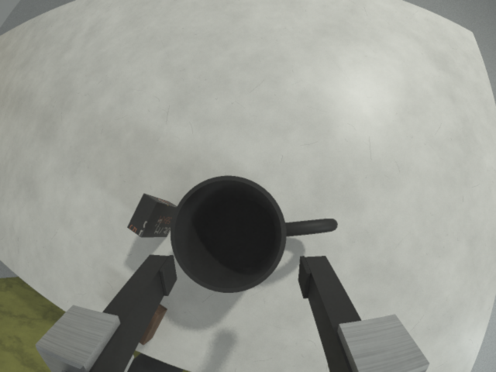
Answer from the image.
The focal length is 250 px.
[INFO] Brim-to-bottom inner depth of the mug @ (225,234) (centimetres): 7 cm
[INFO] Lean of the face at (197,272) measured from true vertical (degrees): 1 deg
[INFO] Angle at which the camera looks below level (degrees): 78 deg
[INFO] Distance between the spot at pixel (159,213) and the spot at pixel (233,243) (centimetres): 7 cm
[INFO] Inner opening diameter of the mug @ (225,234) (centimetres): 7 cm
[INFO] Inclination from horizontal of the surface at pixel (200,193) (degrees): 89 deg
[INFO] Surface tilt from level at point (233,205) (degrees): 0 deg
